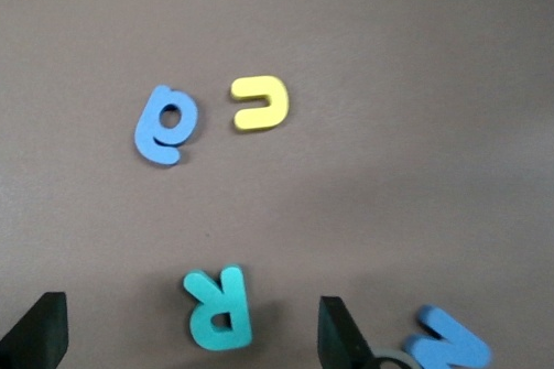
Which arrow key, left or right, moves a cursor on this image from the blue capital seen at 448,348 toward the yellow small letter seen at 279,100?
left
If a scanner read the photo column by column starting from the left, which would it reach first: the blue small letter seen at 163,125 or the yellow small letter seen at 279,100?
the blue small letter
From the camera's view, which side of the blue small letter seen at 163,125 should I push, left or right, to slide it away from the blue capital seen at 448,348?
right
